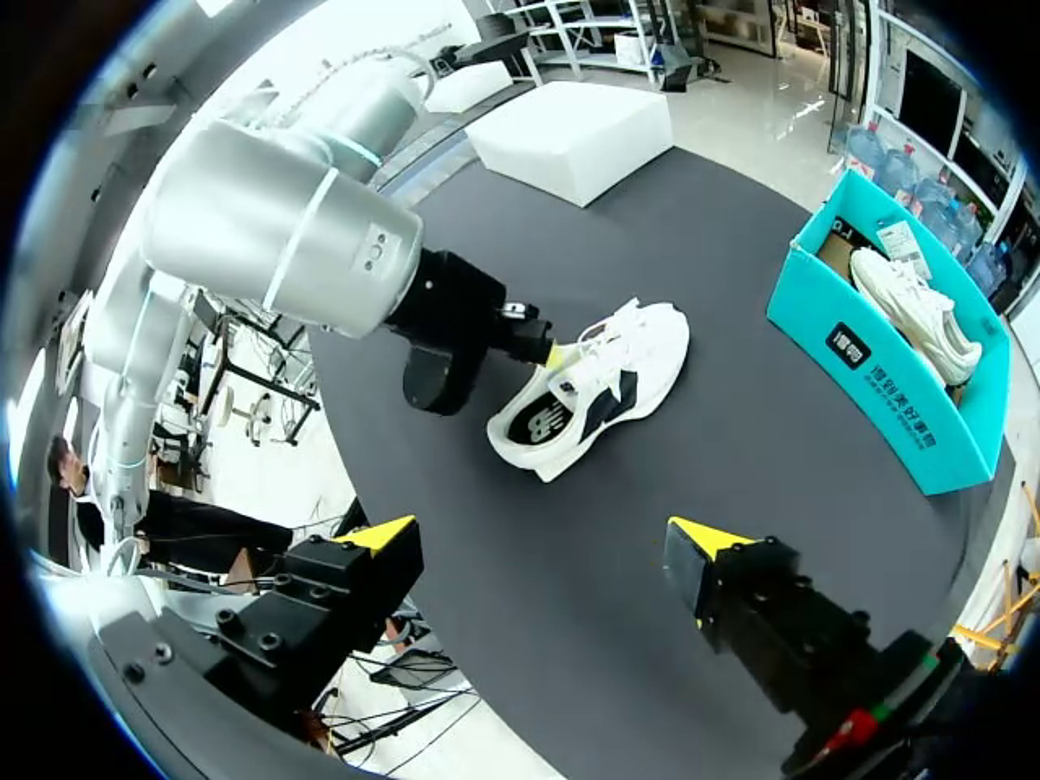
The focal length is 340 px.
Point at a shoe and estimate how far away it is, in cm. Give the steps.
Position in the image: (615, 374)
Edges: (565, 347), (617, 423)
Apparent span = sqrt((617 - 565)^2 + (423 - 347)^2) = 92 px
True span: about 11.2 cm
Distance from the camera = focal length * true span / apparent span = 340 * 11.2 / 92 = 41.4 cm
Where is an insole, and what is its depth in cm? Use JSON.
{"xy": [543, 418], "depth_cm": 42.3}
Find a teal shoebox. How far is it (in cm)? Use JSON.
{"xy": [814, 296], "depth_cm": 29.5}
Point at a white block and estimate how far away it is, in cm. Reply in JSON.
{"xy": [569, 138], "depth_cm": 46.3}
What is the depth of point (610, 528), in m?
0.40
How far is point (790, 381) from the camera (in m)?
0.37
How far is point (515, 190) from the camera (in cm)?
67.3
